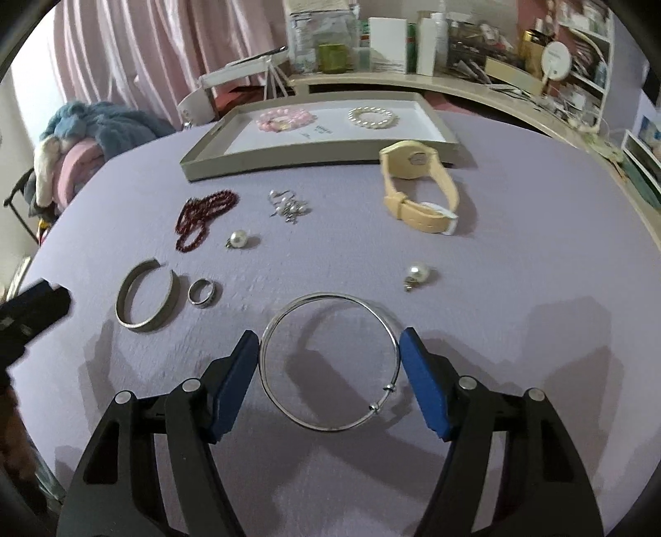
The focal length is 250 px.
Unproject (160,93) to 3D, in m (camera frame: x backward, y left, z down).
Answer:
(-0.762, 0.774, -0.801)

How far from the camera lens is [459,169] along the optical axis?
8.70 inches

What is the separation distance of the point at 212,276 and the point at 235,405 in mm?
115

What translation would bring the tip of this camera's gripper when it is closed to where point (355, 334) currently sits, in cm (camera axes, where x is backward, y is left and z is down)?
(-0.7, -1.3, -0.1)

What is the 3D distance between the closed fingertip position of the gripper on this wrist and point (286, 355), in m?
0.03

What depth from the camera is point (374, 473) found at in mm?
91

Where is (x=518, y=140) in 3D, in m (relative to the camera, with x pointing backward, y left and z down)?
(-0.270, -0.284, -0.194)

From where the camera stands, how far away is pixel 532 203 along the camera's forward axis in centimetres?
18.7

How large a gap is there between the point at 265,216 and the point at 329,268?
3.02 inches

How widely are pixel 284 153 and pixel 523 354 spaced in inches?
9.95

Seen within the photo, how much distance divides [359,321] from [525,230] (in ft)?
0.54

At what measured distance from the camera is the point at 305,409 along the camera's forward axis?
4.48 inches

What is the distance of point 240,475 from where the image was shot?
92 millimetres

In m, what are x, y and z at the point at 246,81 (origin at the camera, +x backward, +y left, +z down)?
(-0.788, 0.339, -0.758)

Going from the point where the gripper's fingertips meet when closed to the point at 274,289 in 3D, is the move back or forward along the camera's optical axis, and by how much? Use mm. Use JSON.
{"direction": "forward", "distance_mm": 29}

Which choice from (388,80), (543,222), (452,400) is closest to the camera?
(452,400)

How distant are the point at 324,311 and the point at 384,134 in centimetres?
23.6

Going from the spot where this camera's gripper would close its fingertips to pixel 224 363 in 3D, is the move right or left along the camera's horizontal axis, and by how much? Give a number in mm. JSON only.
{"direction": "left", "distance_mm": 40}

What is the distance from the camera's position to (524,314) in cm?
12.8

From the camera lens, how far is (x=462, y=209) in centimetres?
18.7

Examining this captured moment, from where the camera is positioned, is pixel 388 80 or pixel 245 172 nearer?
pixel 245 172

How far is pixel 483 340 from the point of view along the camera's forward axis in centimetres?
12.3

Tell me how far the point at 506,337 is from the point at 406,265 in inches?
3.16

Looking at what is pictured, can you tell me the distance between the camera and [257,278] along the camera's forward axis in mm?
165

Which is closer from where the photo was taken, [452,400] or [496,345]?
[452,400]

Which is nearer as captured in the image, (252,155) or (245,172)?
(252,155)

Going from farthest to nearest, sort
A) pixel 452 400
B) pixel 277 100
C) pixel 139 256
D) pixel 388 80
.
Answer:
pixel 388 80 > pixel 277 100 > pixel 139 256 > pixel 452 400
